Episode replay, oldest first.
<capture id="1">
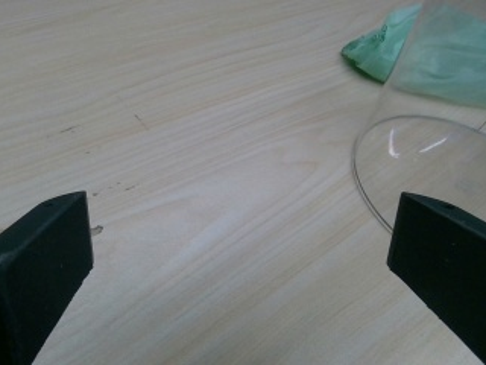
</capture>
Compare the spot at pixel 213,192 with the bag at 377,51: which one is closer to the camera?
The spot at pixel 213,192
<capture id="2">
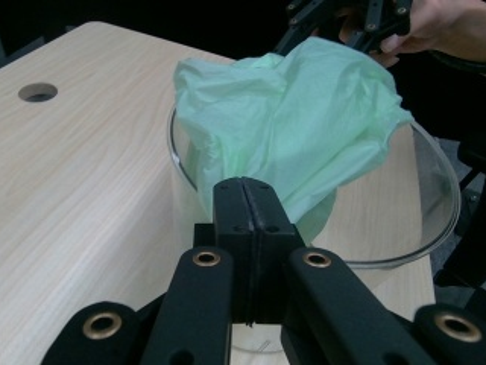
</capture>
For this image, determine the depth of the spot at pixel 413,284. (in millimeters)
Approx. 331 millimeters
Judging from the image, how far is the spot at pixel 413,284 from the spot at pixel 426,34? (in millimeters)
Approx. 243 millimeters
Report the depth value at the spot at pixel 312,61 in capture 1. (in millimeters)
Approx. 304 millimeters
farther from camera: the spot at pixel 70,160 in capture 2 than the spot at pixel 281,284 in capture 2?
Yes
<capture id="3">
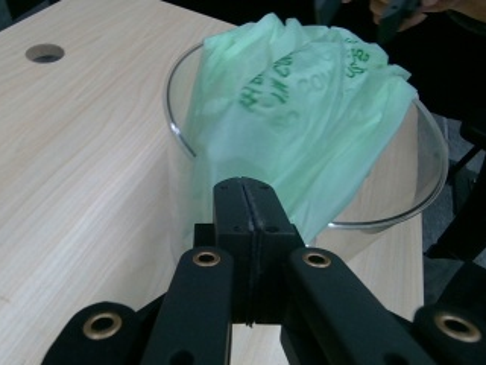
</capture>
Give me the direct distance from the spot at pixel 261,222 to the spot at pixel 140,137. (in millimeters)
Approx. 310 millimeters
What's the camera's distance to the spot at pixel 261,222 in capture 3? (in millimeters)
Approx. 88 millimeters
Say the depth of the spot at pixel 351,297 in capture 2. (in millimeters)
Approx. 62 millimeters
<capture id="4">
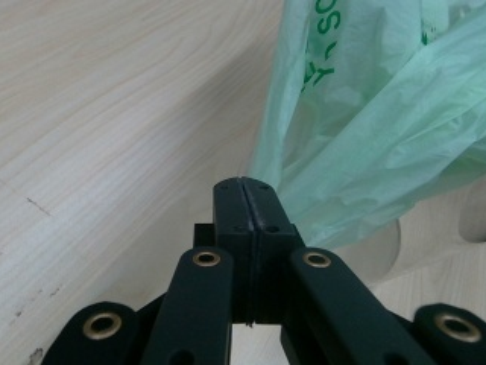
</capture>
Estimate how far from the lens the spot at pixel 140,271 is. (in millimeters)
Approx. 196 millimeters
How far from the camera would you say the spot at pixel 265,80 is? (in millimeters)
Approx. 348 millimeters
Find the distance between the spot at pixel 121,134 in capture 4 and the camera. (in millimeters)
Approx. 250 millimeters
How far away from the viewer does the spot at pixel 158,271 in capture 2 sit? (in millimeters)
Approx. 286 millimeters
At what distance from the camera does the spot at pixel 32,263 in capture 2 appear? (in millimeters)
Approx. 266 millimeters
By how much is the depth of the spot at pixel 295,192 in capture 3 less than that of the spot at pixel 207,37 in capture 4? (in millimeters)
196 millimeters
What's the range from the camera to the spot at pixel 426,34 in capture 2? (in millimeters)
Approx. 337 millimeters
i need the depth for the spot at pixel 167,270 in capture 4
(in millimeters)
Approx. 202 millimeters
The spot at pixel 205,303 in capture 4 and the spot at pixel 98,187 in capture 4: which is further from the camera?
The spot at pixel 98,187 in capture 4
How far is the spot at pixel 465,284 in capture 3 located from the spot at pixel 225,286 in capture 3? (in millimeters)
Approx. 502 millimeters
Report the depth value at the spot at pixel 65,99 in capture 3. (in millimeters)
Approx. 381 millimeters
